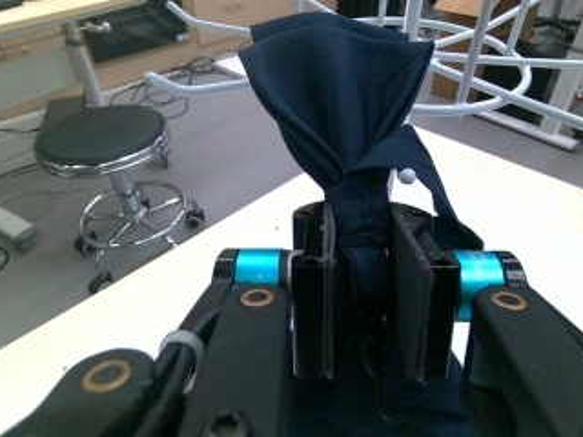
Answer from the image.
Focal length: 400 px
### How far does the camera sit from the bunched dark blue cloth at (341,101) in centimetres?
about 10.8 cm

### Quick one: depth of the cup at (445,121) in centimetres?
can't see any cup

